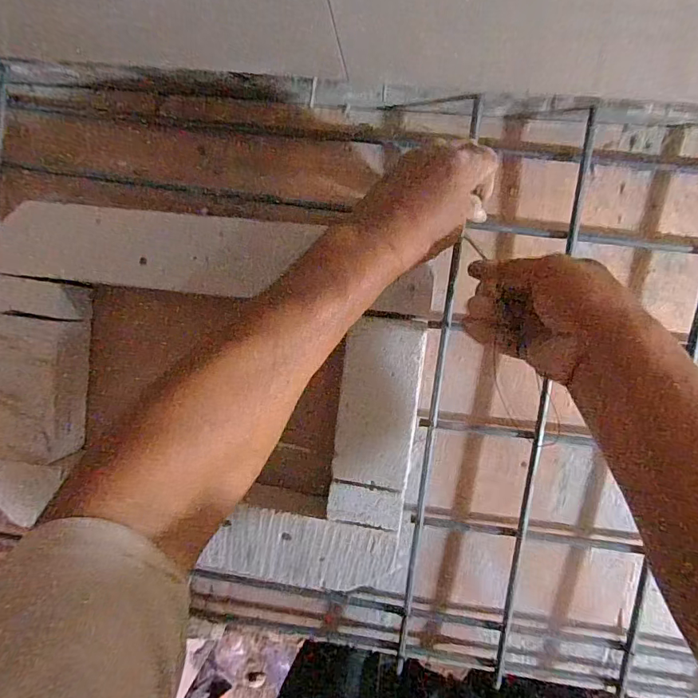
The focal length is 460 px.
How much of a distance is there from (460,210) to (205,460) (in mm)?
259

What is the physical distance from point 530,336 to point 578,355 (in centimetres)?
3.7

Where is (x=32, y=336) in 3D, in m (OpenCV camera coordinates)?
(-0.340, -0.014, 0.498)

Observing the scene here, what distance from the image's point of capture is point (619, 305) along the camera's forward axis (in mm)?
303

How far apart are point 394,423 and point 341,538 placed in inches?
5.09

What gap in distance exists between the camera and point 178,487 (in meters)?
0.258

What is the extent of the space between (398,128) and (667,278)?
312 millimetres

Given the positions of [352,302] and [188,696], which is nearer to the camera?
[352,302]

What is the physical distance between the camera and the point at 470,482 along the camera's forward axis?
49.4cm

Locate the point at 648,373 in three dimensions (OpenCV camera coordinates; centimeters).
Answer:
(18.8, 1.6, 28.8)

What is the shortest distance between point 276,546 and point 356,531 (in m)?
0.085

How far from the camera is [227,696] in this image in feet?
4.269

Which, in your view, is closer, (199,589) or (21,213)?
(21,213)

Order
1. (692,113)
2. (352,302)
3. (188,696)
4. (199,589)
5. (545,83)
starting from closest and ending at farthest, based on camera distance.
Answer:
(352,302) < (692,113) < (545,83) < (199,589) < (188,696)

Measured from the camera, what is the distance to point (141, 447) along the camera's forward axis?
249 millimetres

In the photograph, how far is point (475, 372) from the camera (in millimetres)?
480

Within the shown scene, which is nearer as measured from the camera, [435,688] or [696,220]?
[696,220]

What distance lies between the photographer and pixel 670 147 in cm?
44.7

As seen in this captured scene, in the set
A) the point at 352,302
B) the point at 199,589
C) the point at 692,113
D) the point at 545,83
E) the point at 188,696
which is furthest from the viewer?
the point at 188,696

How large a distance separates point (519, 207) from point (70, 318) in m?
0.487

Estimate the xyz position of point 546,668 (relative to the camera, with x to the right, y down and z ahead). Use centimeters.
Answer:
(22.0, 35.4, 50.8)

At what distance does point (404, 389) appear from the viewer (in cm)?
42.8

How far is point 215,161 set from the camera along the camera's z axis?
496 millimetres
